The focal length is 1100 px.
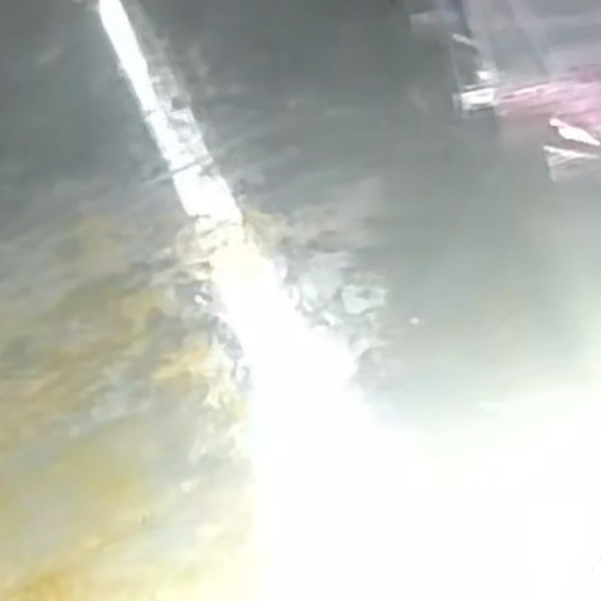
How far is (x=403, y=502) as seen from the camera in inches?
22.47

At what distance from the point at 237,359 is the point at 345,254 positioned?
0.287 feet

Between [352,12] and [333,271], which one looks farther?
[352,12]

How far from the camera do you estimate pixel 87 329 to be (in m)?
0.659

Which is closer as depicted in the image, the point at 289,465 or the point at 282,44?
the point at 289,465

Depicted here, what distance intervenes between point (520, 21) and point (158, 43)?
0.245m

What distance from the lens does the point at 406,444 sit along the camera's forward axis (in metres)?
0.586

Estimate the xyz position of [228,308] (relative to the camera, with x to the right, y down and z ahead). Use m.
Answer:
(-0.040, 0.004, 0.643)

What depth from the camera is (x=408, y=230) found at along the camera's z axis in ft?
2.121

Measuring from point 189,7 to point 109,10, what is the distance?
0.182 feet

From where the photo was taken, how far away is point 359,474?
0.579 meters

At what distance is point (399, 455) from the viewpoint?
0.583 meters

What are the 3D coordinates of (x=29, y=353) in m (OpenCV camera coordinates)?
(-0.155, 0.030, 0.659)

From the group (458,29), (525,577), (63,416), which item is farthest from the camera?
(458,29)

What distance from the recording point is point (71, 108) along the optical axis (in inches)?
29.06

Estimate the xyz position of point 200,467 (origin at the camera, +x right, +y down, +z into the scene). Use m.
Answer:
(-0.052, 0.088, 0.599)

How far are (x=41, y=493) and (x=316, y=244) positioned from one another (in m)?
0.202

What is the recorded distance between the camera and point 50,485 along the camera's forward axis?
0.607 meters

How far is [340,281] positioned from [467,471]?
13.4 cm

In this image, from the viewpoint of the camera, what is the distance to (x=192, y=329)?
0.644 meters

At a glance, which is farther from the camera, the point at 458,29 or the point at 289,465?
the point at 458,29

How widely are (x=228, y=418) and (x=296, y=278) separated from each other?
0.298 feet

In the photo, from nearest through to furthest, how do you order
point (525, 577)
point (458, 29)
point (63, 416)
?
point (525, 577)
point (63, 416)
point (458, 29)
